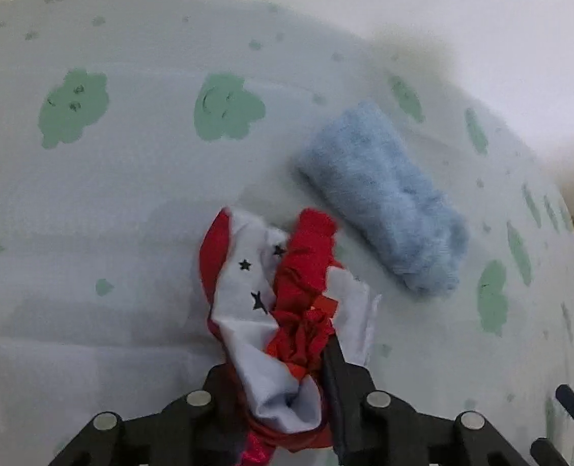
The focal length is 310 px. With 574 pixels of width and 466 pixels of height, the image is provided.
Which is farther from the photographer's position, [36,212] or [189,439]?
[36,212]

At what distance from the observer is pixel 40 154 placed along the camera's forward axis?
0.12m

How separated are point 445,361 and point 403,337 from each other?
39 millimetres

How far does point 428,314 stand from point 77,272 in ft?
0.62

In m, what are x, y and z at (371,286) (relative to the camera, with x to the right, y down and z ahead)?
(0.045, 0.029, 0.163)

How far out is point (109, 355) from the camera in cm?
10.4

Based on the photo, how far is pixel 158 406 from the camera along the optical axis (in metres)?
0.10

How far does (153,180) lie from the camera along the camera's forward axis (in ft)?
0.47

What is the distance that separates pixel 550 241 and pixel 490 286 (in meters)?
0.23

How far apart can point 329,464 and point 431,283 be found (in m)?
0.11

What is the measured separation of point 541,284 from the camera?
25.7 cm

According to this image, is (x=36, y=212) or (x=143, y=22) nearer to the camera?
(x=36, y=212)

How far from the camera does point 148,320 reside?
0.382ft

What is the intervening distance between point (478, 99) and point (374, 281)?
0.37 metres

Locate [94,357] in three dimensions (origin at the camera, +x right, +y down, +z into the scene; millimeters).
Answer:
(-77, 49, 101)

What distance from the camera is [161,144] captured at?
15.2cm

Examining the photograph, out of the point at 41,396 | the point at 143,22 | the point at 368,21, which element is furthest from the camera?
the point at 368,21

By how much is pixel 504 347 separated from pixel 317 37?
0.31m

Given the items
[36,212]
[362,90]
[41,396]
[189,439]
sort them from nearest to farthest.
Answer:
[189,439]
[41,396]
[36,212]
[362,90]

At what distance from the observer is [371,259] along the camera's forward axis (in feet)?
0.56

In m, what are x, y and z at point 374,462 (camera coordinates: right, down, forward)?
(0.022, 0.058, 0.061)

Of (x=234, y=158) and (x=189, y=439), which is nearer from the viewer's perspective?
(x=189, y=439)

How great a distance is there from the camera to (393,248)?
0.16m
